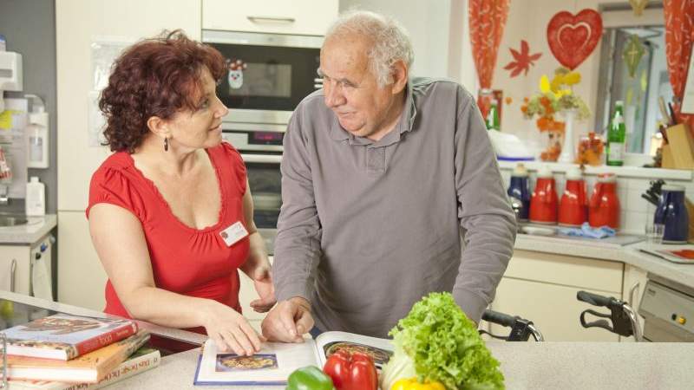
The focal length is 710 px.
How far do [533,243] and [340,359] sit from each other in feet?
6.94

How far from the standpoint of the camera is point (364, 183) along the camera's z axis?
5.92ft

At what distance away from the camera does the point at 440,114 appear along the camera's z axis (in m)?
1.82

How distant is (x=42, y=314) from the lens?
5.34 ft

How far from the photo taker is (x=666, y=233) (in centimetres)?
310

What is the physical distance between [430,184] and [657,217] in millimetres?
1788

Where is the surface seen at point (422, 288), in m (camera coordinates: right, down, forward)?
(0.19, 0.24, 1.83)

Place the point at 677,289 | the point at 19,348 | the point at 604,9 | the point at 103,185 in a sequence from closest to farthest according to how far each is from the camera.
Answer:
the point at 19,348 → the point at 103,185 → the point at 677,289 → the point at 604,9

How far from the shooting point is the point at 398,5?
4262mm

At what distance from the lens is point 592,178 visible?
3.51m

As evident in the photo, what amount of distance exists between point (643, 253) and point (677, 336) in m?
0.43

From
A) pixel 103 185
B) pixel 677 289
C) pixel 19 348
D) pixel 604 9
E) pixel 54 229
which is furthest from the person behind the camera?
pixel 604 9

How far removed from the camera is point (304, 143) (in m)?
1.89

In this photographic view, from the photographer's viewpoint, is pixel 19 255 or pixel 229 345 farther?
pixel 19 255

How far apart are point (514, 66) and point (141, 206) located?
3.29 m

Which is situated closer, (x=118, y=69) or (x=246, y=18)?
(x=118, y=69)

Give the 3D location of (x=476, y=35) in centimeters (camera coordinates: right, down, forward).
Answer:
(77, -95, 422)

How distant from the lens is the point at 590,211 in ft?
11.2

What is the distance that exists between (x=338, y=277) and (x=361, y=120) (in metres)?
0.43

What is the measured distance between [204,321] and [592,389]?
776 millimetres

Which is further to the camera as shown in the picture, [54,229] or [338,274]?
[54,229]

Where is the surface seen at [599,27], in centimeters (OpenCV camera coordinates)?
(134, -89, 378)

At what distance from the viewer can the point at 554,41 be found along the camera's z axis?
3910 mm
